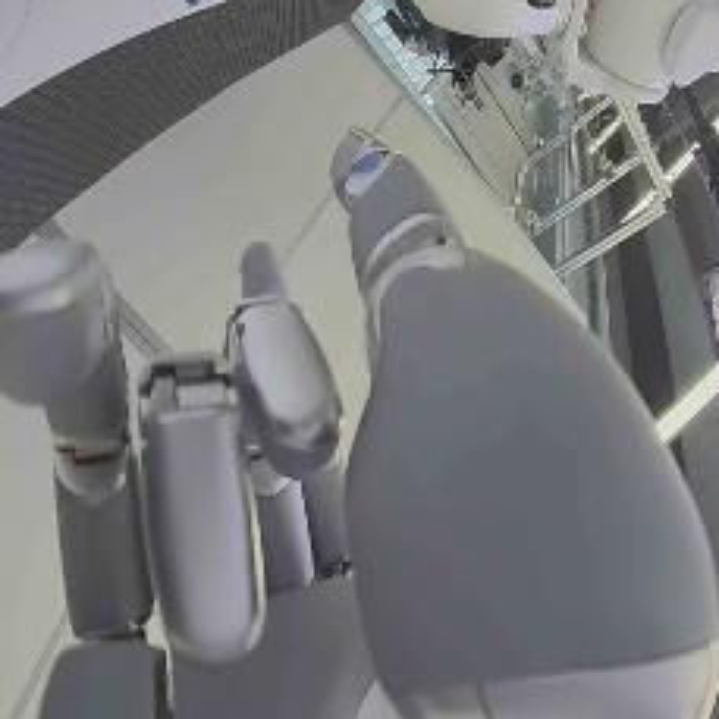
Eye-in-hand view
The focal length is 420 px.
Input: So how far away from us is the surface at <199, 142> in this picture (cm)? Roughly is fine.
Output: 108 centimetres
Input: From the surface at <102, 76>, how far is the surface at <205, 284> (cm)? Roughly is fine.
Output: 98 centimetres
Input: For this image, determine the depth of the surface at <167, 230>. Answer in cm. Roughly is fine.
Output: 107 centimetres
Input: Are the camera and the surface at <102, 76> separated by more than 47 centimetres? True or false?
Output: False
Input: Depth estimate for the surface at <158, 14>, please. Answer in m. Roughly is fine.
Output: 0.24 metres
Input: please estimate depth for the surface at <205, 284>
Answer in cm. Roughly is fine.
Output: 119 centimetres
